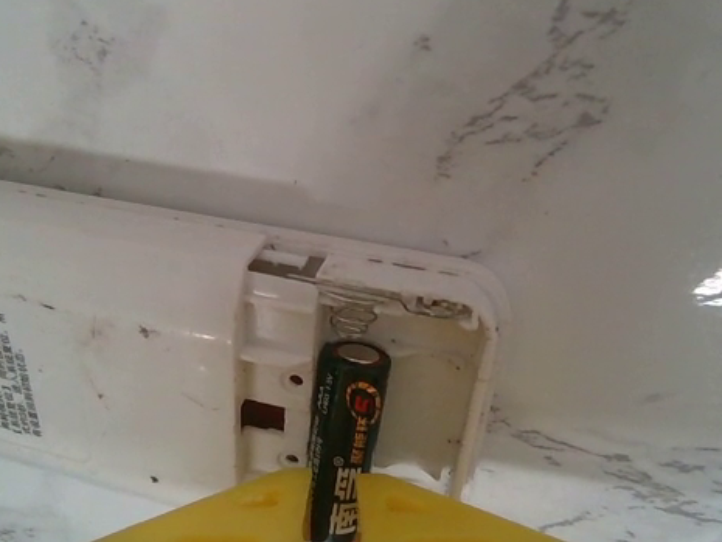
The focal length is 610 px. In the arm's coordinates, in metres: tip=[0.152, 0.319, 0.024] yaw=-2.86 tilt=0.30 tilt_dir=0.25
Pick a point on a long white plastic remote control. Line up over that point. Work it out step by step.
Long white plastic remote control: pixel (67, 330)
Going straight down, the gripper lands at: (334, 500)
Error right in the image: about -0.041 m
Error up in the image: about 0.025 m
Image right, in the arm's axes = (cos(yaw), sin(yaw)) = (cos(-2.86), sin(-2.86)) = (-0.961, -0.278)
Image up, in the arm's axes = (-sin(yaw), cos(yaw)) = (0.278, -0.961)
Move = error right * image right + error up * image up = -0.041 * (-0.961, -0.278) + 0.025 * (0.278, -0.961) = (0.046, -0.013) m
Target = tip + move = (0.152, 0.319) + (0.046, -0.013) = (0.198, 0.306) m
Length of the move = sqrt(0.046^2 + (-0.013)^2) = 0.048 m
Lined up to begin with (within 0.02 m)? 0.048 >= 0.02, so no
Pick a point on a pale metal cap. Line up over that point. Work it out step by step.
Pale metal cap: pixel (362, 353)
Going straight down, the gripper lands at: (334, 500)
Error right in the image: about 0.003 m
Error up in the image: about 0.026 m
Image right, in the arm's axes = (cos(yaw), sin(yaw)) = (cos(-2.86), sin(-2.86)) = (-0.961, -0.278)
Image up, in the arm's axes = (-sin(yaw), cos(yaw)) = (0.278, -0.961)
Move = error right * image right + error up * image up = 0.003 * (-0.961, -0.278) + 0.026 * (0.278, -0.961) = (0.004, -0.026) m
Target = tip + move = (0.152, 0.319) + (0.004, -0.026) = (0.156, 0.293) m
Length of the move = sqrt(0.004^2 + (-0.026)^2) = 0.026 m
Lined up to begin with (within 0.02 m)? 0.026 >= 0.02, so no
